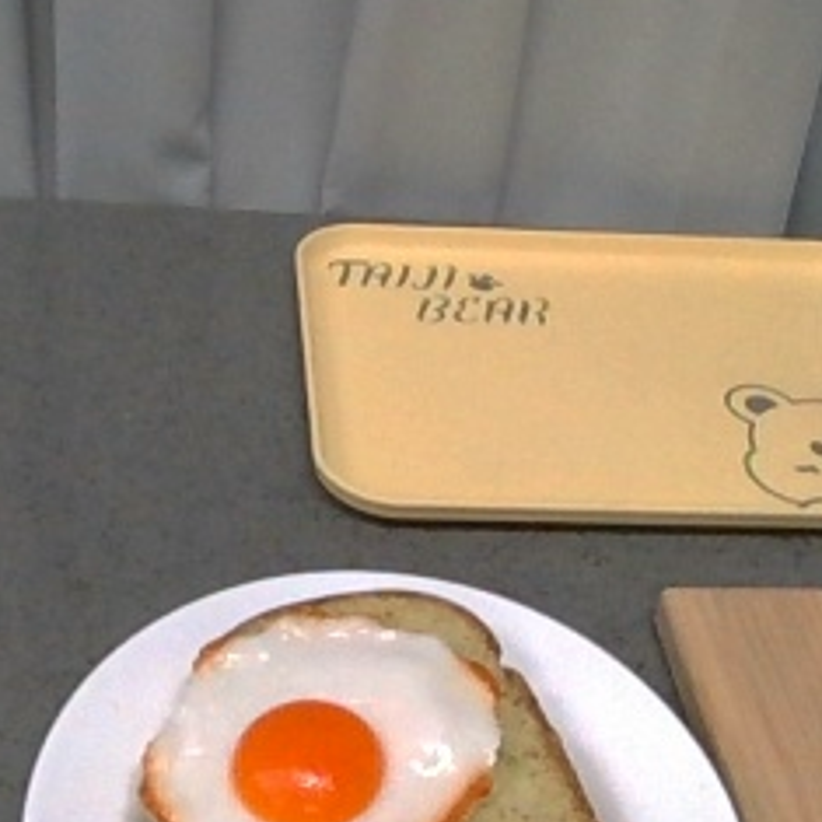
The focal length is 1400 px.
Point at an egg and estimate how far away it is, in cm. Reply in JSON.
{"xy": [320, 753], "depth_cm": 36.7}
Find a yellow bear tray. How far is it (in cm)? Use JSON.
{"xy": [498, 372], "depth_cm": 63.9}
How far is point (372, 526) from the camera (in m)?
0.541
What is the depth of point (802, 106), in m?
0.728
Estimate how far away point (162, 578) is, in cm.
50.7
